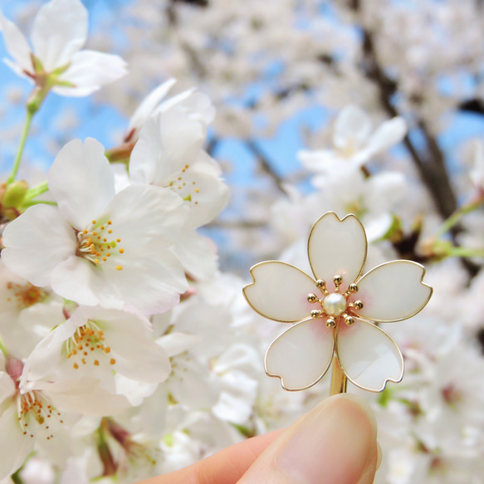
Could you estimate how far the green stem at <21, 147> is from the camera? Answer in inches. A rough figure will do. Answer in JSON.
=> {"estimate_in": 5}
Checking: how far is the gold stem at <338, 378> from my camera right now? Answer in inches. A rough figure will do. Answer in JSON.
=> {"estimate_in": 4}
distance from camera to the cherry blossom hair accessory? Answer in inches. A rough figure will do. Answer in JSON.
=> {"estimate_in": 4}
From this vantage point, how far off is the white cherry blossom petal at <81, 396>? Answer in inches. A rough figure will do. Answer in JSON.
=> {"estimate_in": 4}
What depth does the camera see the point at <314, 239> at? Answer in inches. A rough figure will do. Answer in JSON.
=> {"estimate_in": 4}
